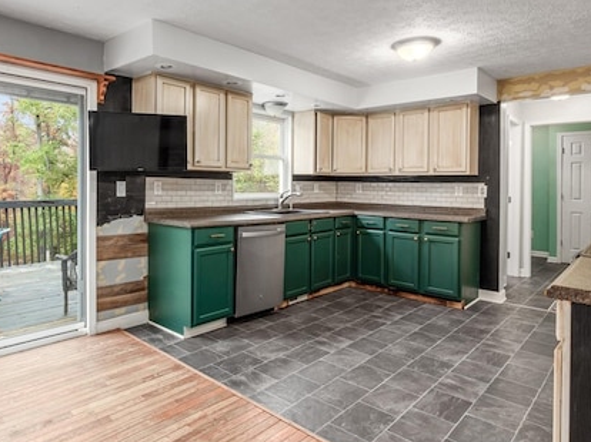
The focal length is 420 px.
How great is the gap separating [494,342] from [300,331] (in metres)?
1.54

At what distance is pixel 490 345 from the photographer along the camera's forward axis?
11.9ft

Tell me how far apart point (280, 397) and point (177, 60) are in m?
2.46

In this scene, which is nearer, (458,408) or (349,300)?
(458,408)

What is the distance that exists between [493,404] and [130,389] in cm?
213

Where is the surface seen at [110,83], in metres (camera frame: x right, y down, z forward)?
(-1.58, -1.18, 3.32)

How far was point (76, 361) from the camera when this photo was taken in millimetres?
2820

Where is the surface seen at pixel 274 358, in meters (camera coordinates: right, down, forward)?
(-0.17, 1.00, 3.10)

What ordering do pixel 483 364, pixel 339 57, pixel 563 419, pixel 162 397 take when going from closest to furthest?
pixel 563 419 → pixel 162 397 → pixel 483 364 → pixel 339 57

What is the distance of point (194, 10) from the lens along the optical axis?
2.72 m

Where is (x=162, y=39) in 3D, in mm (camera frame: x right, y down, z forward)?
(-981, -1331, 2886)

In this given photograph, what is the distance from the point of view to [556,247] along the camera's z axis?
7.45m

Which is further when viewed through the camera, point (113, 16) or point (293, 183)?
point (293, 183)

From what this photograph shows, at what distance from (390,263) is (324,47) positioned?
2498mm

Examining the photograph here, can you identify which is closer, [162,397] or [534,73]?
[162,397]

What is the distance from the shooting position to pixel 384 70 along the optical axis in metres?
4.39

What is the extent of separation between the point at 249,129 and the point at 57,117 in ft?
5.86

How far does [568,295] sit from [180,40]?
2.82m

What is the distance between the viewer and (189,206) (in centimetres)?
404

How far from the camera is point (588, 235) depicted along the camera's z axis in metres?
7.06

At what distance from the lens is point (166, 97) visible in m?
3.38

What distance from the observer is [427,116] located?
16.3ft

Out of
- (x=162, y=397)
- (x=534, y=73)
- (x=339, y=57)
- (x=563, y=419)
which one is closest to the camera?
(x=563, y=419)
